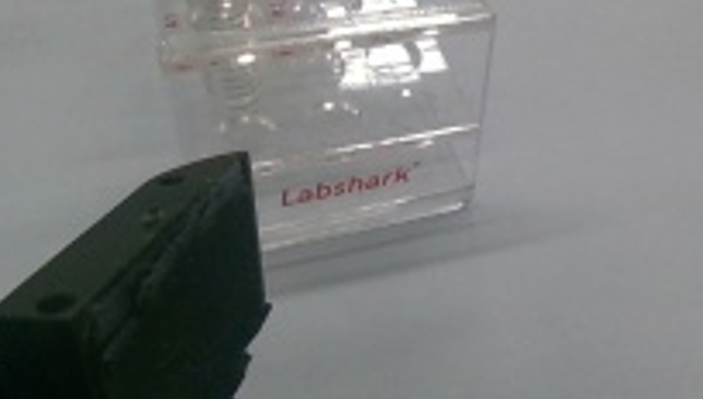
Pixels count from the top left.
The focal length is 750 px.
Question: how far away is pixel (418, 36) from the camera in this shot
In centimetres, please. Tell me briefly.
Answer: About 18.1 centimeters from the camera.

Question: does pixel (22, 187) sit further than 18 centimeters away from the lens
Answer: Yes.

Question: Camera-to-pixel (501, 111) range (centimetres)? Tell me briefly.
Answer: 26.2 centimeters from the camera.

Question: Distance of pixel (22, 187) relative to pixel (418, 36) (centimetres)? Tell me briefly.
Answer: Close to 13.5 centimeters.

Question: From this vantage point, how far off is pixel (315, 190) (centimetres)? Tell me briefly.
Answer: Pixel (315, 190) sits about 21.5 centimeters away.

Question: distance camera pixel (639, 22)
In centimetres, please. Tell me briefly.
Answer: Maybe 29.8 centimeters.

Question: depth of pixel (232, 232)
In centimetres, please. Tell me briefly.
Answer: Depth: 9.0 centimeters.

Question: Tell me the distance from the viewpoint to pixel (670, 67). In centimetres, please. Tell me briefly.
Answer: 27.7 centimeters from the camera.

